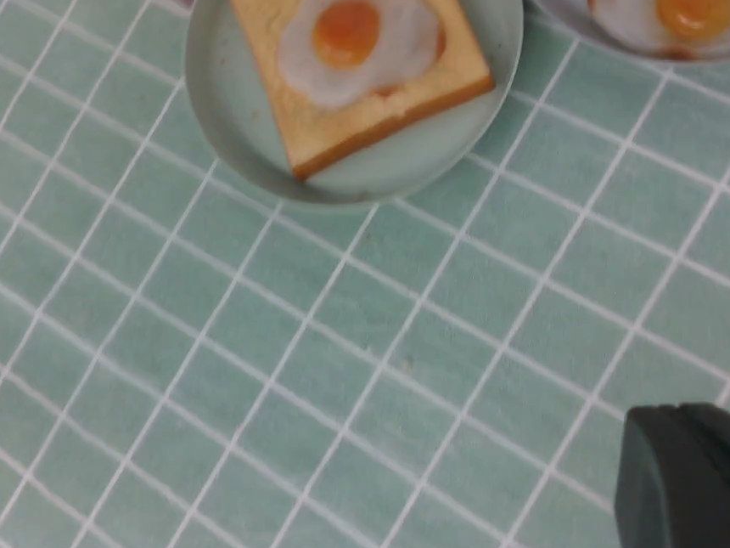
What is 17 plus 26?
43

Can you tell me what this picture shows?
A pale plate holding a slice of bread with a fried egg on it sits on a green cloth with a white grid pattern, with part of another dish with an egg at the top right and a dark object at the lower right.

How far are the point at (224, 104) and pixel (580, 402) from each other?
26.2 centimeters

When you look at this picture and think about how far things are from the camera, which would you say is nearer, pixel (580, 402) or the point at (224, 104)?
pixel (580, 402)

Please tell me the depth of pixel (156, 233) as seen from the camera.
45.9 centimeters

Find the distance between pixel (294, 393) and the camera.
41.6 centimeters

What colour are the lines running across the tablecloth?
The lines are white.

